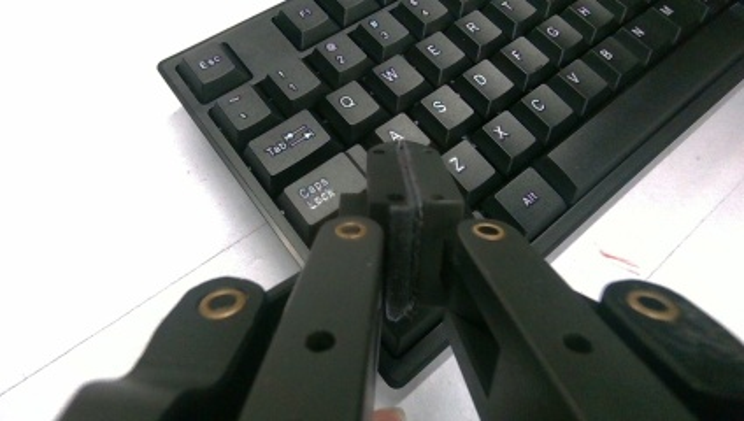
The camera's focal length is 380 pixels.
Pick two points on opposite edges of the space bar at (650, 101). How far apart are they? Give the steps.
Actual size ~ 1.6 cm
Edges: (637, 85), (666, 120)
Apparent size = sqrt((666 - 637)**2 + (120 - 85)**2) = 45 px
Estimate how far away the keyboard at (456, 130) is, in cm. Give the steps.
Actual size ~ 16.2 cm
Edges: (202, 130), (683, 130)
Apparent size = 683 - 202 = 481 px
Distance from the camera = focal length * actual size / apparent size = 380 * 16.2 / 481 = 12.8 cm
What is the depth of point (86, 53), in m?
0.15
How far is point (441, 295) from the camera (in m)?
0.09
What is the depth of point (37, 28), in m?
0.15
